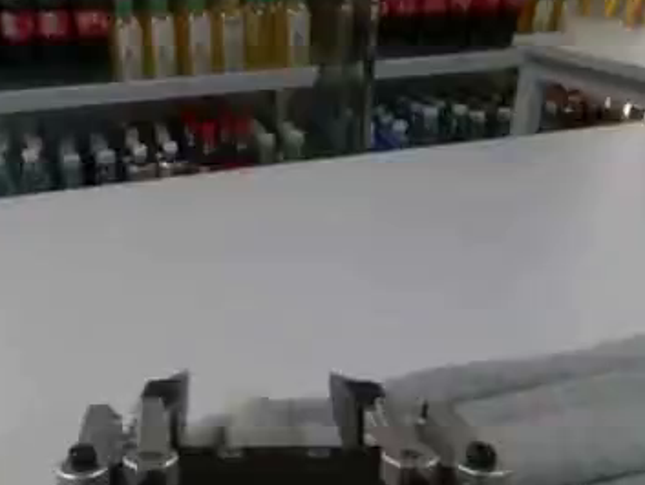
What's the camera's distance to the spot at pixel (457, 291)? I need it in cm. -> Depth: 38.1cm.
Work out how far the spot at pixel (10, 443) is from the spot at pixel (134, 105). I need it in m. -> Roughly 1.280m in a straight line.
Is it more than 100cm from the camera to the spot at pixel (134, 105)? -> yes
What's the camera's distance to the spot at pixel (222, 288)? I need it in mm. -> 367mm, roughly.
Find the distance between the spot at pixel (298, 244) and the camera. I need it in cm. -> I'd say 42.4cm.
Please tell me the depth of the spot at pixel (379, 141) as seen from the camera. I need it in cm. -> Around 147.9cm.
